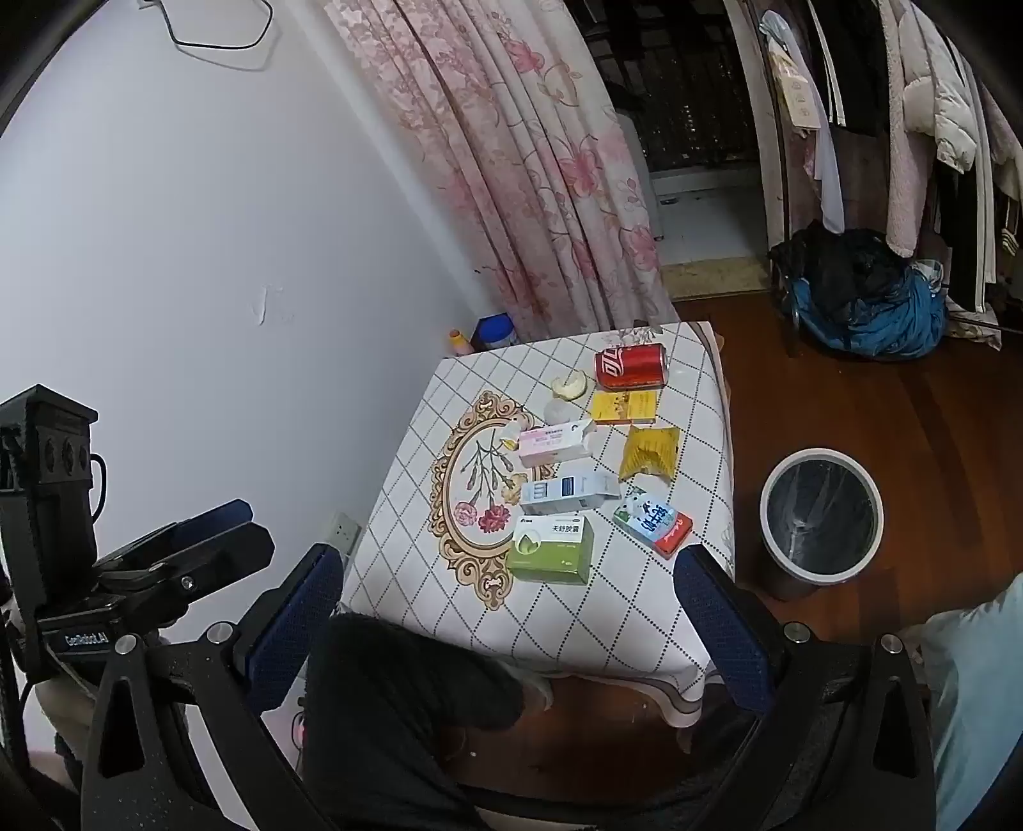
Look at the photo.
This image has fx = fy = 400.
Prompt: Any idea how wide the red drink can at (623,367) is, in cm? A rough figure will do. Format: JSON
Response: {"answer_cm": 7}

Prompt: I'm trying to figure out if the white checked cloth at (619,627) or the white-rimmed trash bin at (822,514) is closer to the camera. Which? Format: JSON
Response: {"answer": "white checked cloth"}

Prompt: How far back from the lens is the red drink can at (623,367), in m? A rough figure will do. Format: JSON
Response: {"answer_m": 0.56}

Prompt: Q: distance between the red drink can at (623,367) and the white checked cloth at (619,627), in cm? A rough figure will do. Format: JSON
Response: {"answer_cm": 36}

